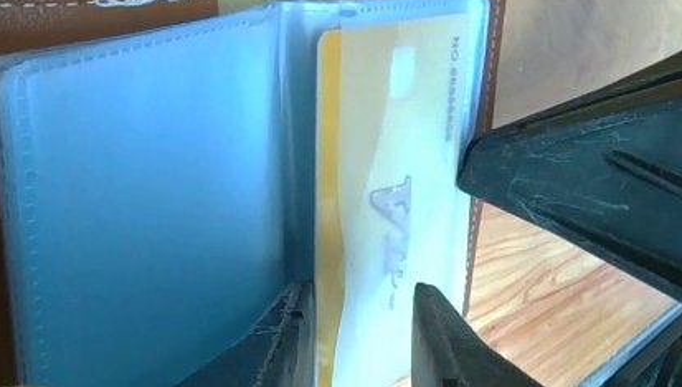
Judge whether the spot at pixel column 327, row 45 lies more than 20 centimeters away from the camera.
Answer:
No.
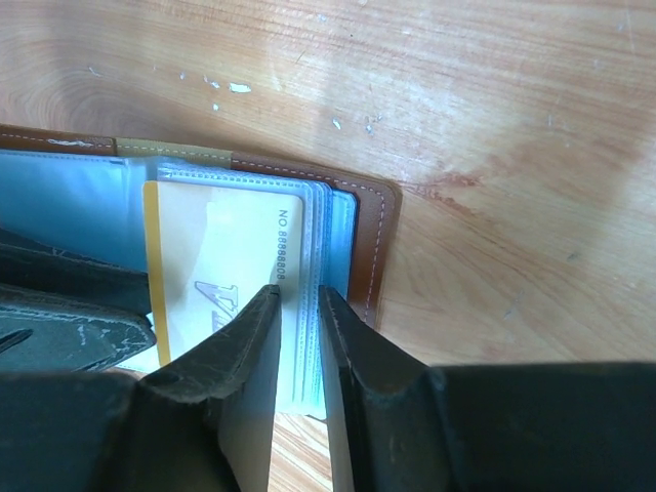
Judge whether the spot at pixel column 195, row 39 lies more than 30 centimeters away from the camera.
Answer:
No.
